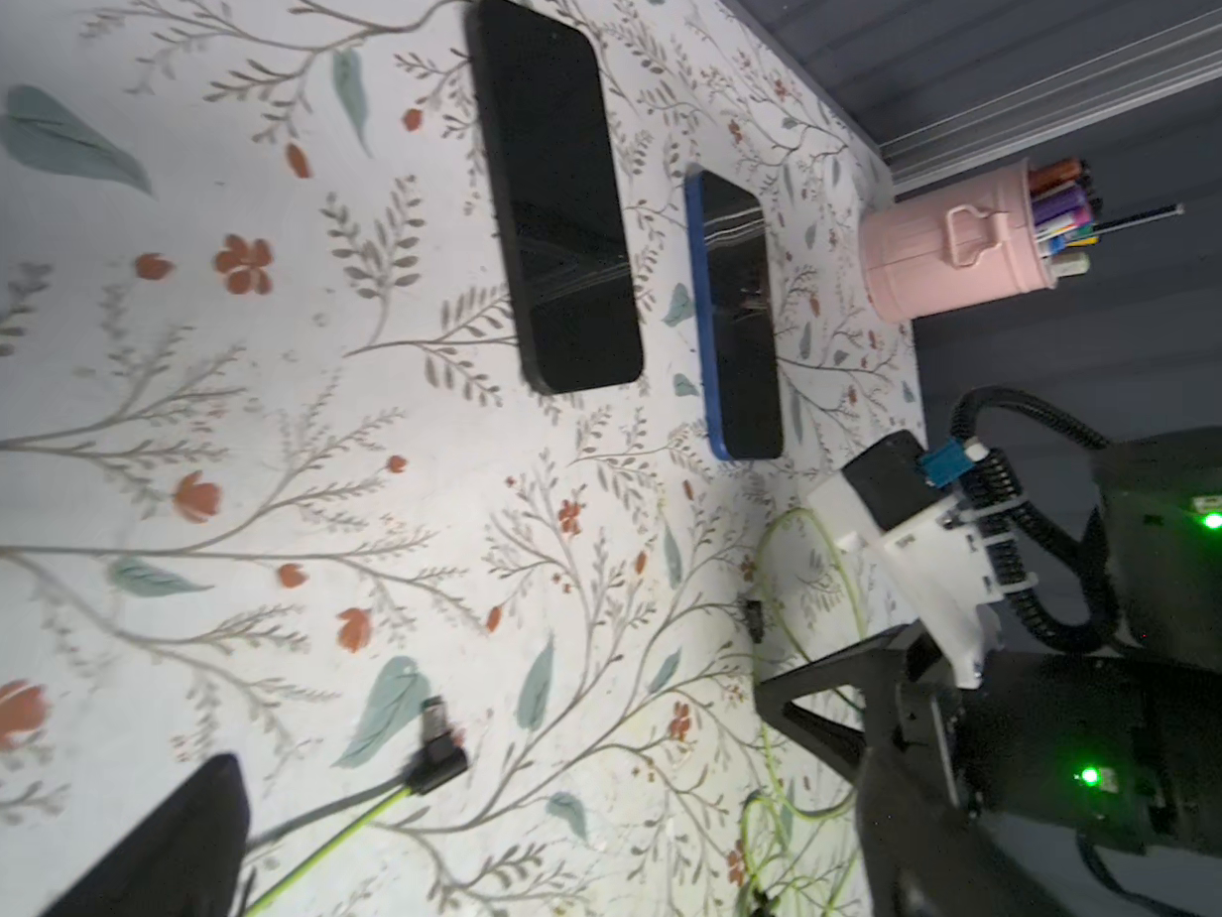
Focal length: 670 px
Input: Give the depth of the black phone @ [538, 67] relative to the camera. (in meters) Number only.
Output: 0.274
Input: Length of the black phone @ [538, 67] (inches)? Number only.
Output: 5.8
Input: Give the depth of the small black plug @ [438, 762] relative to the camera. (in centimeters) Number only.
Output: 20.1
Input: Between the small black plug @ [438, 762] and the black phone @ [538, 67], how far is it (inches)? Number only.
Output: 9.6
